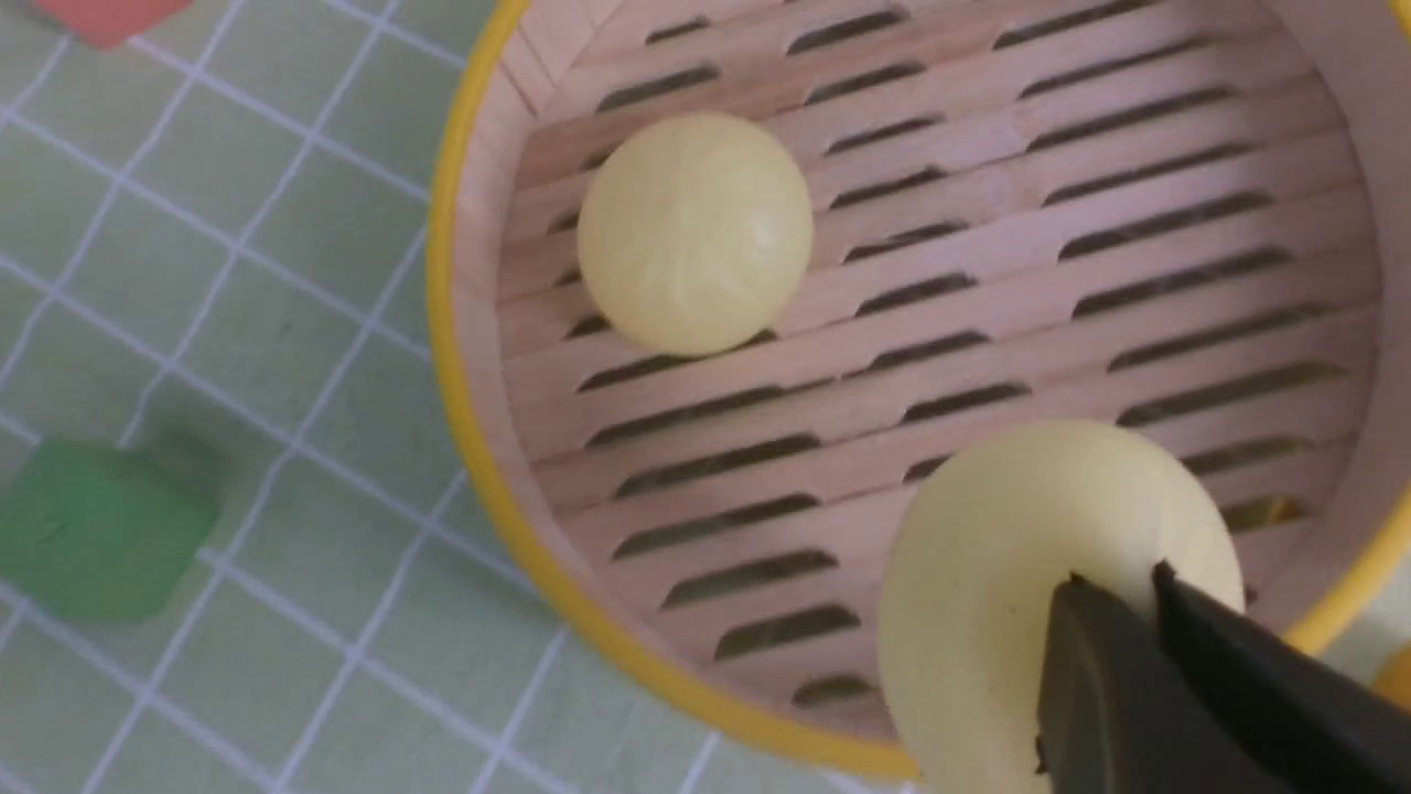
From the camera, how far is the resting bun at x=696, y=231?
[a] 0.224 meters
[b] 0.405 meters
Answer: [a]
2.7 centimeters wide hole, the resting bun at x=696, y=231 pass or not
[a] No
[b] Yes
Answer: [a]
